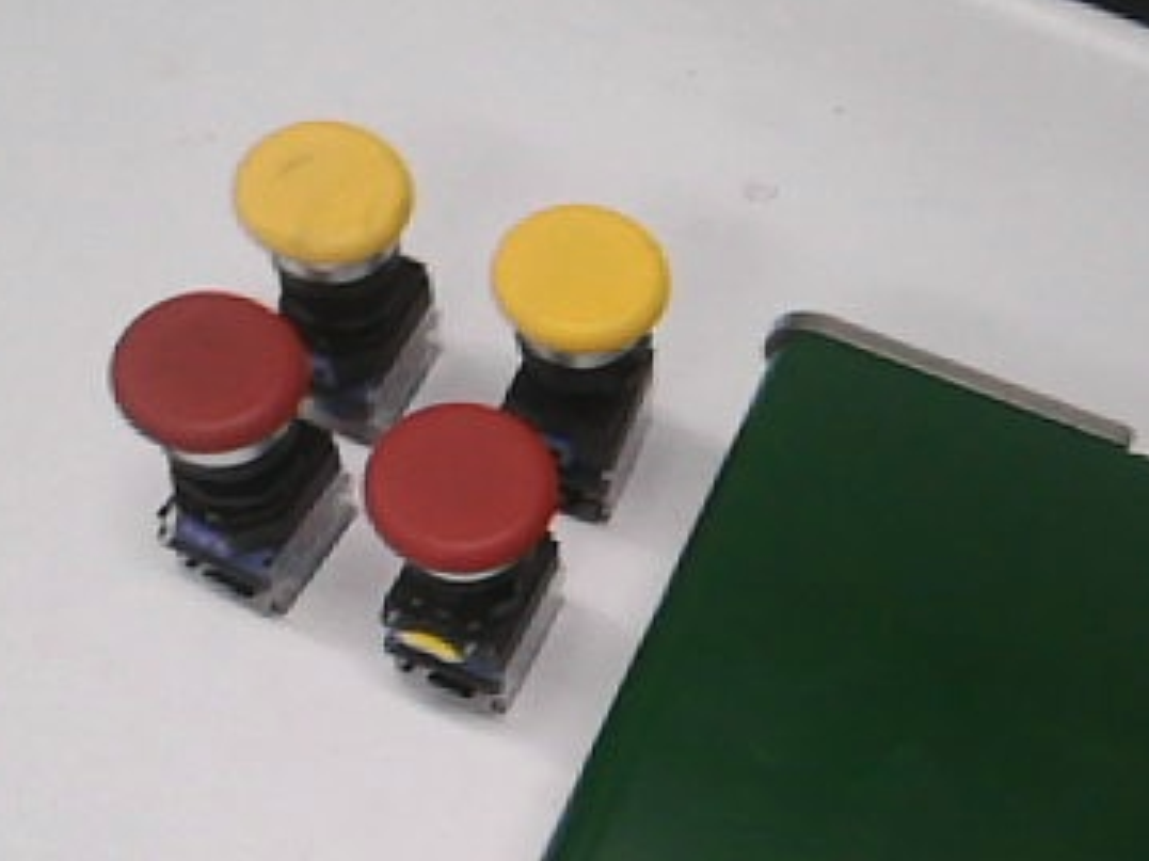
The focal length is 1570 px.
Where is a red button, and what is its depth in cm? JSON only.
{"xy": [216, 372], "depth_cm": 31.8}
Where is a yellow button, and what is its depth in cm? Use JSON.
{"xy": [328, 190], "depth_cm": 34.2}
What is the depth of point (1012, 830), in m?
0.300
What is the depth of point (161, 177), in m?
0.432
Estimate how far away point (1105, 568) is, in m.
0.326
